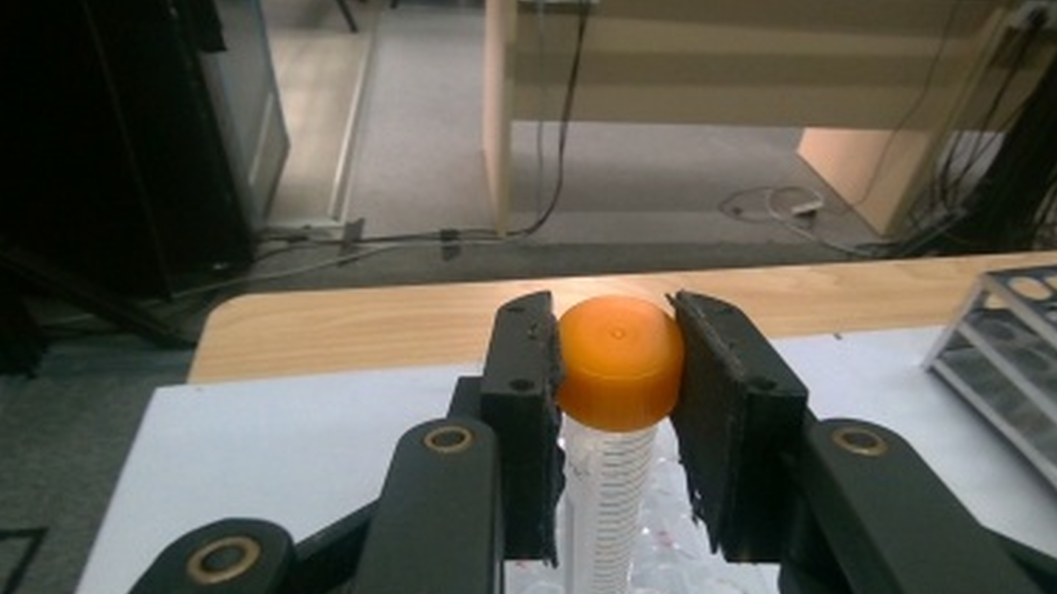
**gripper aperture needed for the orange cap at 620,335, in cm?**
about 1.8 centimetres

